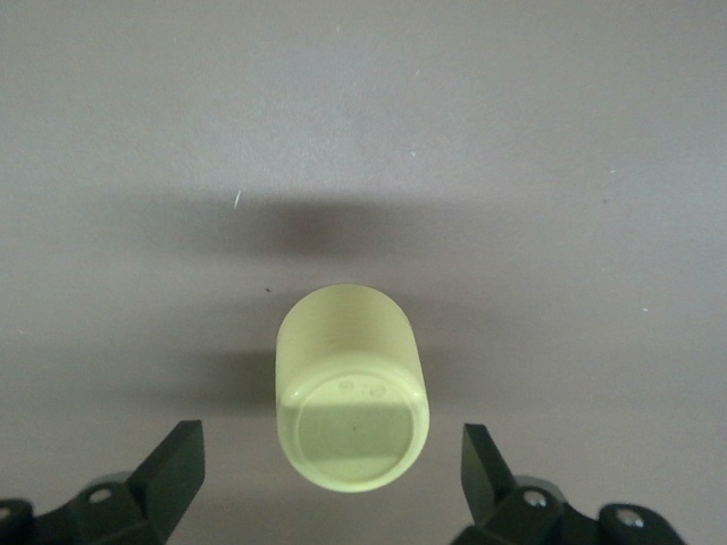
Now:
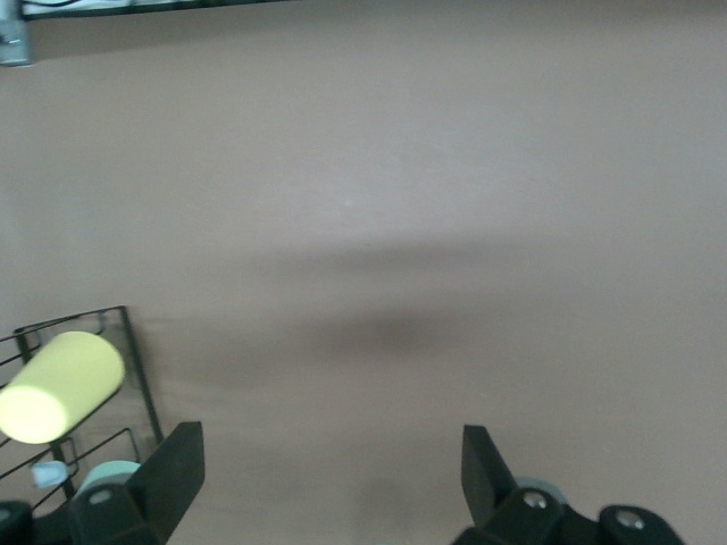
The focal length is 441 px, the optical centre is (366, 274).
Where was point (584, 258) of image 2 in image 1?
[665, 358]
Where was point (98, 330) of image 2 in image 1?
out of view
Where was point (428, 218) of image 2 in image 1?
[400, 255]
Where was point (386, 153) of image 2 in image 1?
[330, 111]
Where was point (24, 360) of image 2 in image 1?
out of view
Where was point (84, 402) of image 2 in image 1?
out of view
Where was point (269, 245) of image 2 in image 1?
[58, 273]
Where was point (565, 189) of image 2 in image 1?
[656, 230]
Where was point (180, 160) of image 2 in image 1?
out of view
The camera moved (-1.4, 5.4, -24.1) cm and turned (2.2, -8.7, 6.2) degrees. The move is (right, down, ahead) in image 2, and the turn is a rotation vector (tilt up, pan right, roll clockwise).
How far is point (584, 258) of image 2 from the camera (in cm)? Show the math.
In image 1: (665, 358)
Lens distortion: small
Corrected for the turn = (665, 358) rotated by (-2.2, 8.7, -6.2) degrees = (787, 346)
Disparity in x = 787 - 584 = 203 px
Pixels from centre = 787 - 366 = 421 px
Depth = (focal length · move right - pixels from centre · move ahead) / disparity = (441 · (-1.4) - 421 · (-24.1)) / 203 = (-617.4 - (-10146.1)) / 203 = 9528.7 / 203 = 46.9 cm
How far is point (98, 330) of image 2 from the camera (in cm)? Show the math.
In image 1: out of view, so can't triangulate
Depth ≈ 50.3 cm
